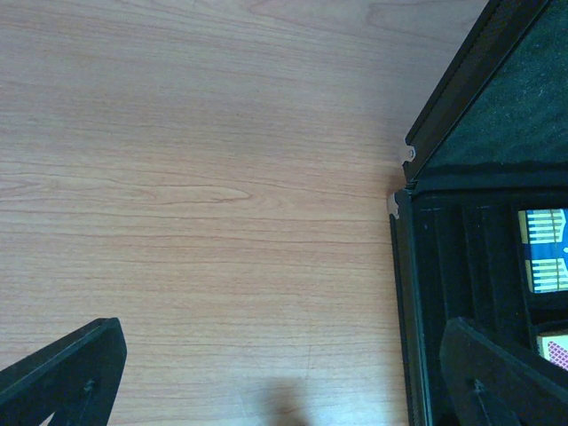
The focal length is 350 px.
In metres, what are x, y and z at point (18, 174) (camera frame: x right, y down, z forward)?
(-0.204, -0.032, 0.267)

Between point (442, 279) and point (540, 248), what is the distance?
7.9cm

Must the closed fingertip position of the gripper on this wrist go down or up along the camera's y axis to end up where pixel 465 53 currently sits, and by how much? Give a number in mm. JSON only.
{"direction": "up", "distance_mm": 119}

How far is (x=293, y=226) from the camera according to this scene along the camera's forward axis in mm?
284

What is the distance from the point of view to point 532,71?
0.18m

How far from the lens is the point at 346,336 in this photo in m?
0.27

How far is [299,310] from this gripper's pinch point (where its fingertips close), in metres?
0.18

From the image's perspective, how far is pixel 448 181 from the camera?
24.8cm

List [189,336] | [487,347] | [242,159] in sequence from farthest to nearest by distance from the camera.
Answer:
[242,159]
[189,336]
[487,347]

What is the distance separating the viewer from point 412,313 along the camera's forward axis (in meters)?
0.25

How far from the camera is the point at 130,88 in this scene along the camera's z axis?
287mm

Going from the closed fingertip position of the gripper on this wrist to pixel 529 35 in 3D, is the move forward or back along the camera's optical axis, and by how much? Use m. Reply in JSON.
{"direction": "forward", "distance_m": 0.058}

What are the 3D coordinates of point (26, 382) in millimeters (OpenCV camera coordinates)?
(-45, 30, 61)

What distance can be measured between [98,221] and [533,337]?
348 millimetres

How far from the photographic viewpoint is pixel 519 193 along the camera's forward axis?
26.6cm

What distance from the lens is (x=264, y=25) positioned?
30.9 cm

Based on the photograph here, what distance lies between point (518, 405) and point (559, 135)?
240mm

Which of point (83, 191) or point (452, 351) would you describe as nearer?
point (452, 351)

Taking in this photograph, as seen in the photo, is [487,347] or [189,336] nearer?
[487,347]

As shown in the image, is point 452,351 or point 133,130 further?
point 133,130

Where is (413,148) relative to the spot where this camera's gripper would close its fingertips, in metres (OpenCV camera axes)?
(0.090, -0.080, 0.141)

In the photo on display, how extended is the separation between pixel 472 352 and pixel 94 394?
8.9cm

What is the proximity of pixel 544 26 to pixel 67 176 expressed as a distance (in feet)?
1.02

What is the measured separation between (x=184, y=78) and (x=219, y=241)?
0.14 metres

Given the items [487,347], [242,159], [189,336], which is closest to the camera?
[487,347]

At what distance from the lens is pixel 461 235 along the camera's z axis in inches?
10.92

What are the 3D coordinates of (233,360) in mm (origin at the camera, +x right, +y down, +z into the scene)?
(-35, 111, 263)
